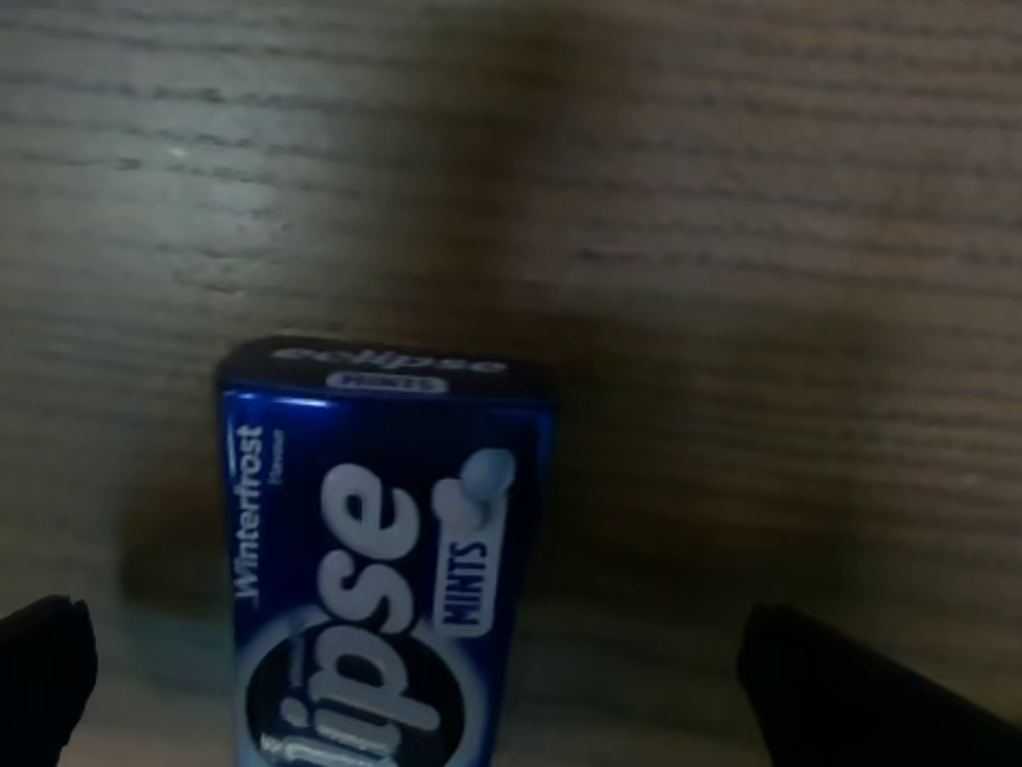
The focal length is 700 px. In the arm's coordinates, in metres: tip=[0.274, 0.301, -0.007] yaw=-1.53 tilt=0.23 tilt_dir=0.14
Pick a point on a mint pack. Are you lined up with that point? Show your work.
Mint pack: pixel (384, 576)
Going straight down, the gripper lands at: (426, 604)
Offset right in the image ~ -0.004 m
Offset up in the image ~ 0.014 m
Image right, in the arm's axes = (cos(yaw), sin(yaw)) = (cos(-1.53), sin(-1.53)) = (0.041, -0.999)
Image up, in the arm's axes = (-sin(yaw), cos(yaw)) = (0.999, 0.041)
Move = offset right * image right + offset up * image up = -0.004 * (0.041, -0.999) + 0.014 * (0.999, 0.041) = (0.014, 0.005) m
Target = tip + move = (0.274, 0.301) + (0.014, 0.005) = (0.288, 0.306) m
Distance to move = sqrt(0.014**2 + 0.005**2) = 0.015 m
Lined up (within 0.02 m)? 0.015 < 0.02, so yes
